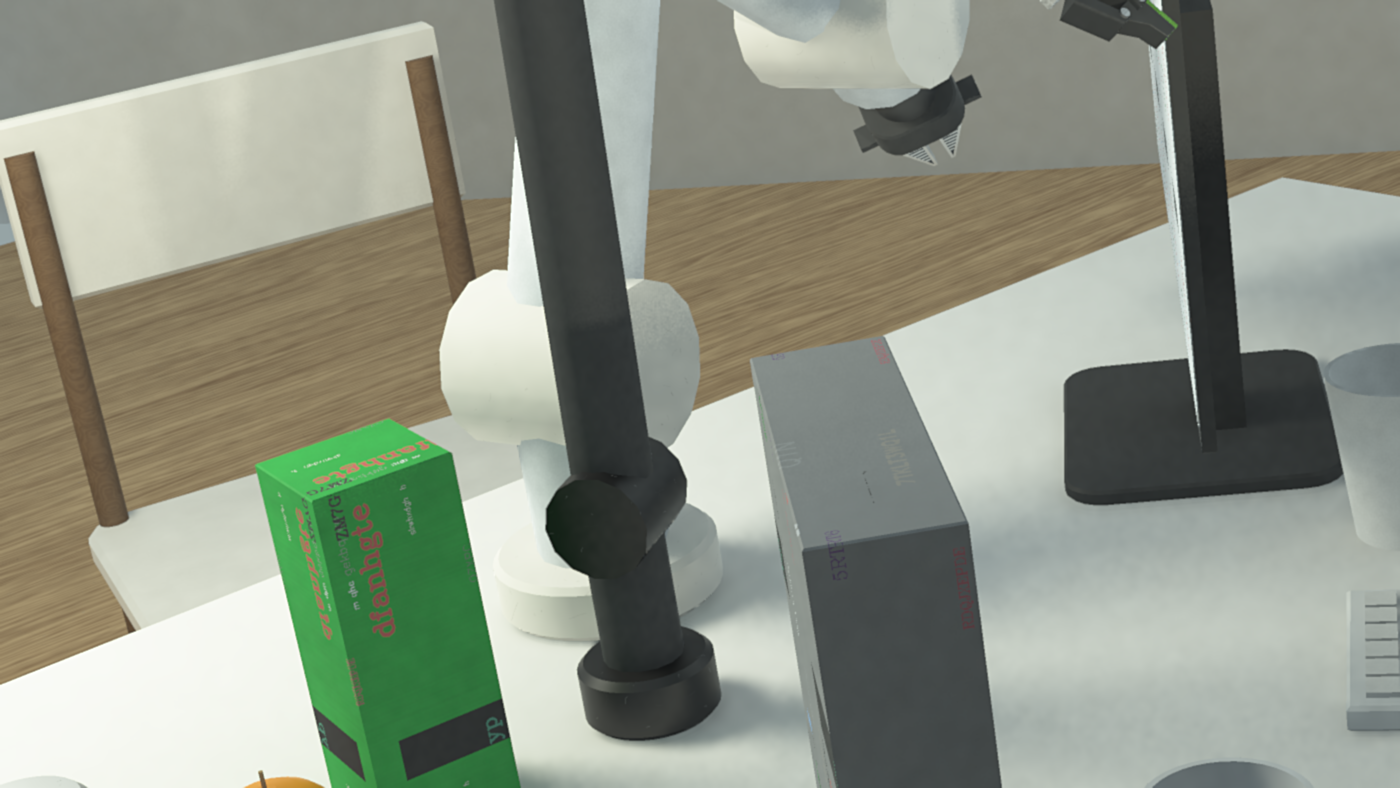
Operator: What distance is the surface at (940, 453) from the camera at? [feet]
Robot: 5.1
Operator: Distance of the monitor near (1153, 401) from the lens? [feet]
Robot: 5.1
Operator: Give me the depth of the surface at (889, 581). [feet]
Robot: 2.5
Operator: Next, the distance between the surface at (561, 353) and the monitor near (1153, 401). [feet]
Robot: 1.7
